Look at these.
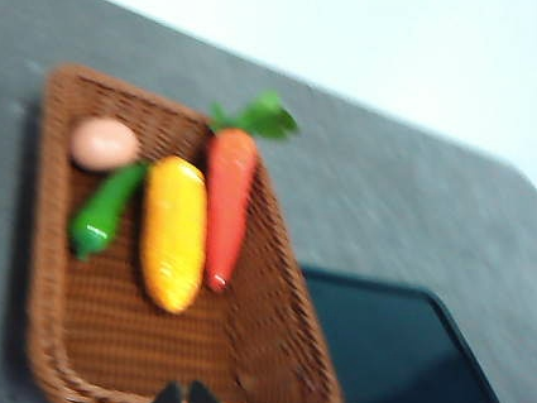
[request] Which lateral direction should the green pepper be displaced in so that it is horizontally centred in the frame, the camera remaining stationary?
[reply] right
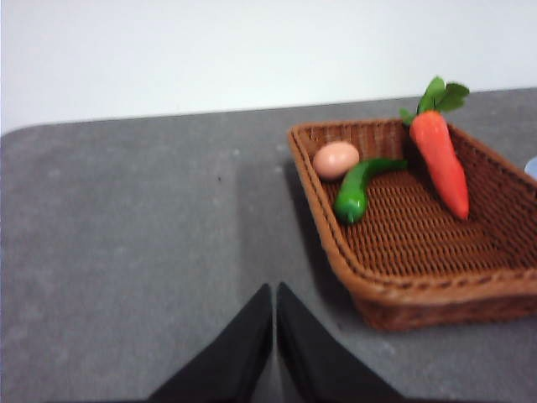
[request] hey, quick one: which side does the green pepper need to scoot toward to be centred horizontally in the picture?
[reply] left
